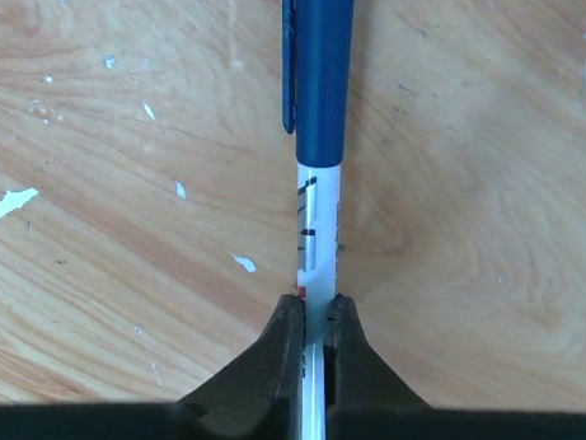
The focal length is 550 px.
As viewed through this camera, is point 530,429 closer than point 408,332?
Yes

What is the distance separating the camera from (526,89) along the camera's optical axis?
0.410ft

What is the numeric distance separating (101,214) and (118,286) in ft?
0.073

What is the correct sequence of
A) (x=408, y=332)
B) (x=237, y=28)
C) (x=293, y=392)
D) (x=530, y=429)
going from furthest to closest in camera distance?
(x=408, y=332) → (x=237, y=28) → (x=293, y=392) → (x=530, y=429)

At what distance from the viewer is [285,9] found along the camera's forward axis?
120mm

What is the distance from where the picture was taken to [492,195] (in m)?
0.136

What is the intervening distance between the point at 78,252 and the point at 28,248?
0.014 m

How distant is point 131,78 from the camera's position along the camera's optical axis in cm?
13.6

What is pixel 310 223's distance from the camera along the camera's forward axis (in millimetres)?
131

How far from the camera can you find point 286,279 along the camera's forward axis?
0.499ft

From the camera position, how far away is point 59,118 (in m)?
0.143

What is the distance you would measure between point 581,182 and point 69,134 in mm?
130

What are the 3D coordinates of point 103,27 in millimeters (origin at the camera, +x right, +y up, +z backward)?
(-44, 45, -133)

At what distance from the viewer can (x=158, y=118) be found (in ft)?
0.457

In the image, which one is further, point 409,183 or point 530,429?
point 409,183

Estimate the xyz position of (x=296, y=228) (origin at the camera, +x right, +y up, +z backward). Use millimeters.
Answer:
(1, -2, -146)

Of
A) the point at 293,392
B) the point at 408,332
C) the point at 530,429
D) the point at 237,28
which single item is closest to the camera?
the point at 530,429

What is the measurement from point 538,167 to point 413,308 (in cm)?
5.1

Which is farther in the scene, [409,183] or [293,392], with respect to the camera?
[409,183]

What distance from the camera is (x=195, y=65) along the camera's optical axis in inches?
5.24

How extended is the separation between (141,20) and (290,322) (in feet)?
0.253

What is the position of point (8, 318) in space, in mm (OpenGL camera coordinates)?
(-84, -29, -168)

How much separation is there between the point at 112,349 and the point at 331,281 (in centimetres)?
7.5
